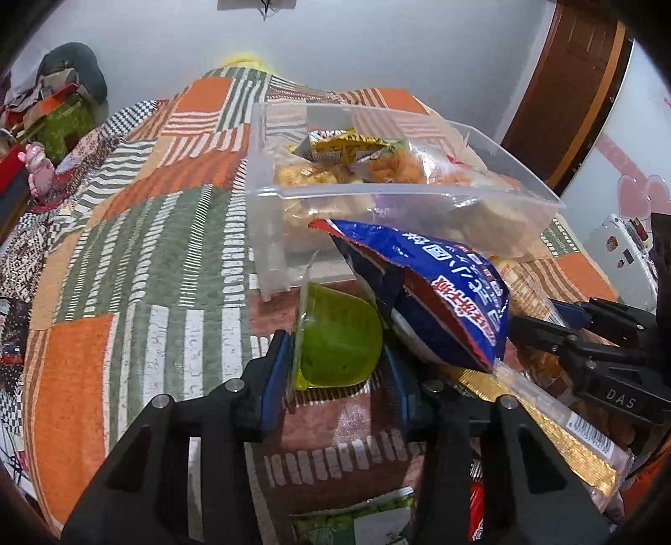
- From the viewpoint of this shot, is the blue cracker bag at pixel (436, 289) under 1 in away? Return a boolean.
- false
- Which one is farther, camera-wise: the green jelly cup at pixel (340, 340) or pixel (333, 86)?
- pixel (333, 86)
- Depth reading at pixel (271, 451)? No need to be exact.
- 4 in
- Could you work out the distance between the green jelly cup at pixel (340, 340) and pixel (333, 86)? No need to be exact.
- 65 in
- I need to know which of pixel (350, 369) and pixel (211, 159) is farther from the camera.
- pixel (211, 159)
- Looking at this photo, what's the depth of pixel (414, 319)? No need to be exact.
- 3 in
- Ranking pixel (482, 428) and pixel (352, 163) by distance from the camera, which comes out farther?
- pixel (352, 163)
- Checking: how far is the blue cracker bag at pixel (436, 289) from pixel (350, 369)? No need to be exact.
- 2 in
